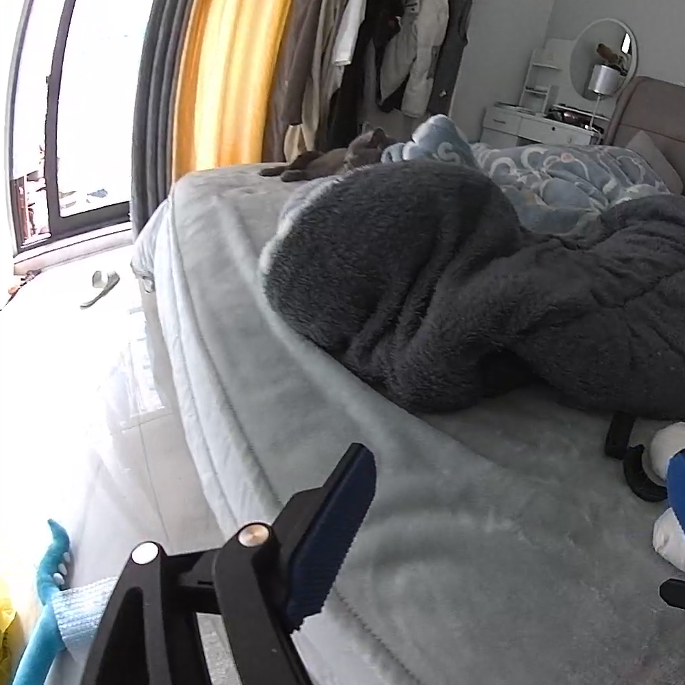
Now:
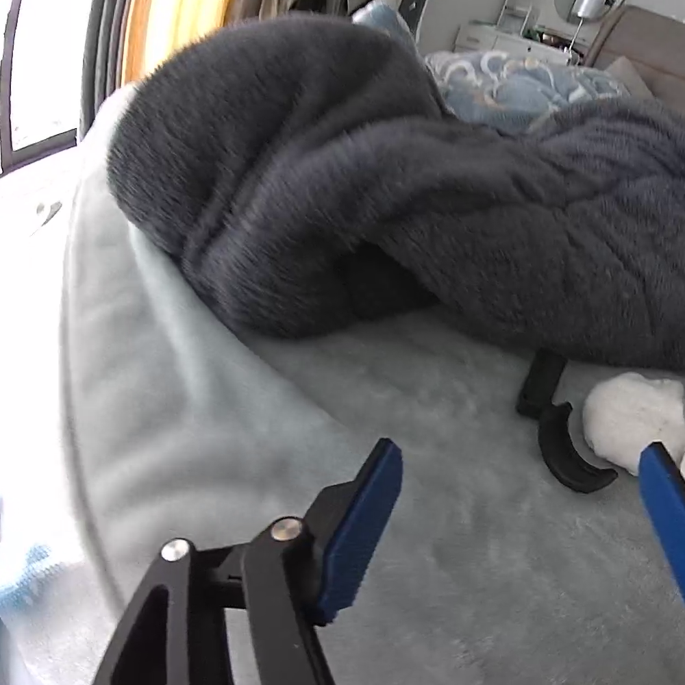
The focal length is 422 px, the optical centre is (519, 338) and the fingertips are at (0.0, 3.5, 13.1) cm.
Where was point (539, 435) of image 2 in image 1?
[623, 468]
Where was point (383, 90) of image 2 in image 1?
[493, 227]
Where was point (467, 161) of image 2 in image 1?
[565, 285]
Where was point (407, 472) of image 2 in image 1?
[546, 493]
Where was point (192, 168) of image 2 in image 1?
[362, 288]
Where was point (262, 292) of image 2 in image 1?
[435, 381]
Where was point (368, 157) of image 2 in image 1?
[508, 289]
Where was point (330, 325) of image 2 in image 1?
[470, 401]
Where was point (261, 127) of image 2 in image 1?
[416, 259]
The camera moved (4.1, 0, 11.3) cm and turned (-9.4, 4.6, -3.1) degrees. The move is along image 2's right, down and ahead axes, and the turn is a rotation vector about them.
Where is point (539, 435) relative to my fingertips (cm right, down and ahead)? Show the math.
Same point in image 1: (623, 468)
Lens distortion: too large to triangulate
Depth ≈ 22.0 cm
Right of the camera = (x - centre x) × depth / focal length = (539 - 519) × 22.0 / 422 = 1.0 cm
Down from the camera = (y - centre y) × depth / focal length = (435 - 338) × 22.0 / 422 = 5.1 cm
Offset = (right, down, depth) - fingertips = (1.0, 5.1, 22.0) - (0.0, 3.5, 13.1) = (1.0, 1.6, 8.9) cm
If I closed now, would that point be between the fingertips? no
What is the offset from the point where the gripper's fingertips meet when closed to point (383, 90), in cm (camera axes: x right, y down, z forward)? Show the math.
Same point in image 1: (493, 227)
Lens distortion: too large to triangulate
Depth ≈ 22.7 cm
Right of the camera ≈ -8.8 cm
Down from the camera ≈ -15.9 cm
Offset = (right, down, depth) - fingertips = (-8.8, -15.9, 22.7) - (0.0, 3.5, 13.1) = (-8.8, -19.4, 9.6) cm
If I closed now, would that point be between the fingertips? no
